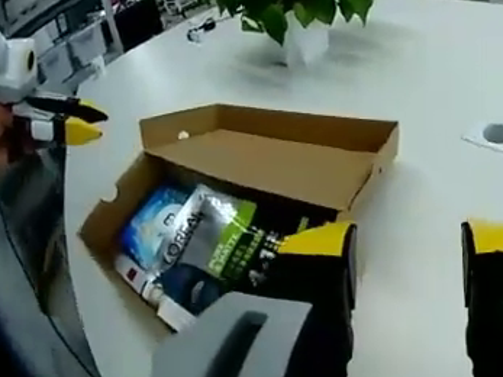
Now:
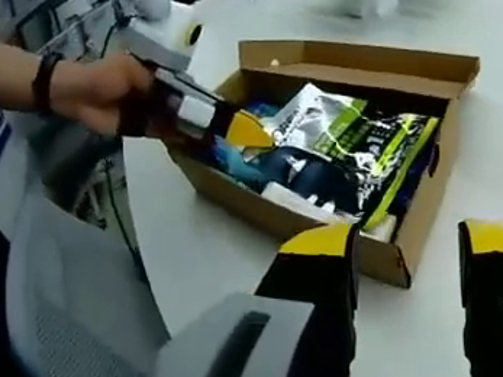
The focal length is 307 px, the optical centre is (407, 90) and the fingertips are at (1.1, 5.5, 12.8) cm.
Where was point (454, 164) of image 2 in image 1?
[367, 264]
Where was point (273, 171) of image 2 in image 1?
[175, 293]
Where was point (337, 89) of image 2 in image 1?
[227, 189]
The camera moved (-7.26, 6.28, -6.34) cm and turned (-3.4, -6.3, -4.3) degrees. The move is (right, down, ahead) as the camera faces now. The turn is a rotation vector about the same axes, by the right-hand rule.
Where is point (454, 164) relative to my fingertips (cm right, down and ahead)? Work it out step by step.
Same point in image 1: (367, 264)
Lens distortion: too large to triangulate
Depth: about 33.1 cm
Right of the camera: about 5.2 cm
Down from the camera: about 8.2 cm
From the fingertips = (right, down, depth) - fingertips = (5.2, 8.2, 33.1) - (1.1, 5.5, 12.8) = (4.1, 2.7, 20.3) cm
If I closed now, would that point be between the fingertips? no
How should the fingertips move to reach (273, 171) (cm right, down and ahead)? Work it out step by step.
Same point in image 1: (175, 293)
Lens distortion: too large to triangulate
Depth: about 25.6 cm
Right of the camera: about -12.4 cm
Down from the camera: about 7.5 cm
From the fingertips = (right, down, depth) - fingertips = (-12.4, 7.5, 25.6) - (1.1, 5.5, 12.8) = (-13.5, 2.0, 12.8) cm
If I closed now, would that point be between the fingertips? no
